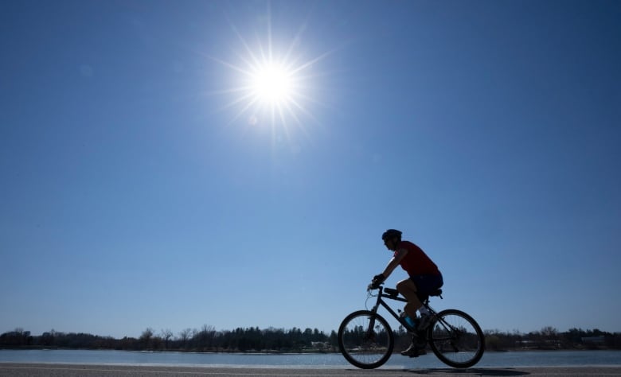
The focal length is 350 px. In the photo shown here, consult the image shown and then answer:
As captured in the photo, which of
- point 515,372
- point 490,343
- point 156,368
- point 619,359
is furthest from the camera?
point 619,359

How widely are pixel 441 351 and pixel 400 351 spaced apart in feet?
2.53

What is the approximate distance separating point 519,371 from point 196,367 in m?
5.77

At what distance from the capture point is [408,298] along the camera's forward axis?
6.83 m

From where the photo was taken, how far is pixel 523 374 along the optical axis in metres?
4.96

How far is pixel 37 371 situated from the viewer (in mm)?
5770

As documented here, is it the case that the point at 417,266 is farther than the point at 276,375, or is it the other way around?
the point at 417,266

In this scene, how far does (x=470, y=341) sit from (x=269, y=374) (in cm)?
377

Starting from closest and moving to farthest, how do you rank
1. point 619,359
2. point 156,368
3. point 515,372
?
point 515,372 < point 156,368 < point 619,359

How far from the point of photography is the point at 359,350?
736 cm

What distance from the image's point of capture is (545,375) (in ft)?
15.1

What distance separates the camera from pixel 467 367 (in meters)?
6.71

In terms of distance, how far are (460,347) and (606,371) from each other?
2.16 metres

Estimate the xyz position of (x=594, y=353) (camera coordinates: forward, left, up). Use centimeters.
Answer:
(7656, -6159, -3585)

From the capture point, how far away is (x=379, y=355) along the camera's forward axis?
23.4 ft

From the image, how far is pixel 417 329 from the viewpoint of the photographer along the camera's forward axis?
22.0 feet

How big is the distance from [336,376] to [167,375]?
8.40 ft

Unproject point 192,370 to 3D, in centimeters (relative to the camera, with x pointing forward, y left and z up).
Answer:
(629, 211, -324)

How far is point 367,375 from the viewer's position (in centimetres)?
498

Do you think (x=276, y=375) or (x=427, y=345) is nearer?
(x=276, y=375)

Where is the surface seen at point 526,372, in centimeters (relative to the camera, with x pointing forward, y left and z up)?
(524, -321, -274)

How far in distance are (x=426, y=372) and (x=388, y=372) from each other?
60cm

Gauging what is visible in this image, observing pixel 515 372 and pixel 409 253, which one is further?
pixel 409 253
